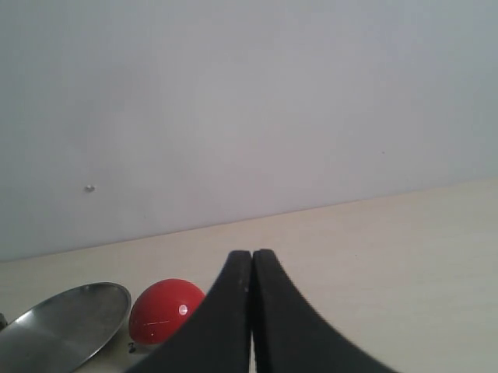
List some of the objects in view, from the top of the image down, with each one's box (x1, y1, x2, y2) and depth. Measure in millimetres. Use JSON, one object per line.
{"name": "red ball", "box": [128, 279, 205, 344], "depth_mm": 411}
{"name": "metal bowl", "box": [0, 283, 131, 373], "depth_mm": 517}

